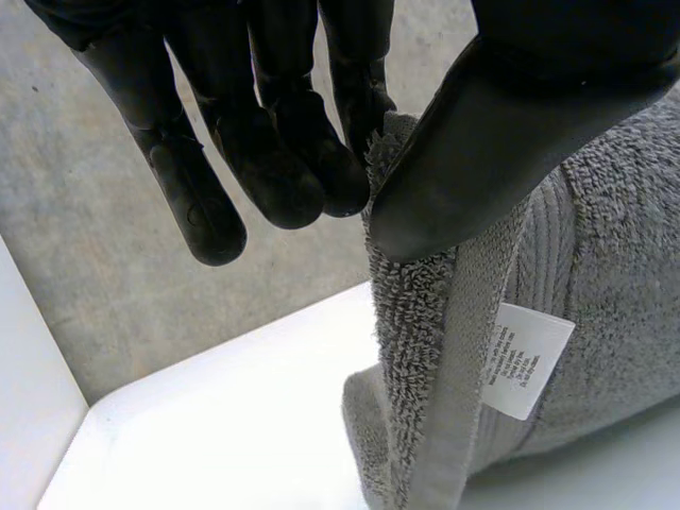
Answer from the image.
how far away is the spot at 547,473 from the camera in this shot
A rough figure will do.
The depth is 27 cm.
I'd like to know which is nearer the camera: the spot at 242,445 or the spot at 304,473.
The spot at 304,473 is in front.
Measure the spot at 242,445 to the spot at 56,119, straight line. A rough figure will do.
Somewhere around 55 cm.
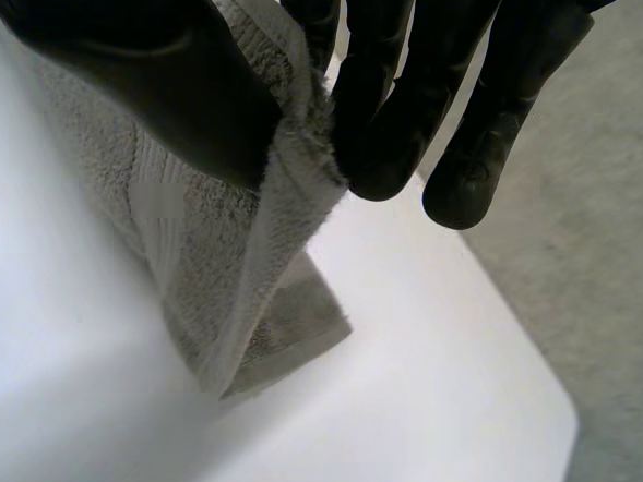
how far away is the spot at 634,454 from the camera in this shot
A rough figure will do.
The depth is 63 cm.
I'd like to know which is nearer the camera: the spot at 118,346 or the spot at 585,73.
The spot at 118,346 is in front.
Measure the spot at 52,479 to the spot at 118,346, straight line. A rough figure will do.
Somewhere around 8 cm.
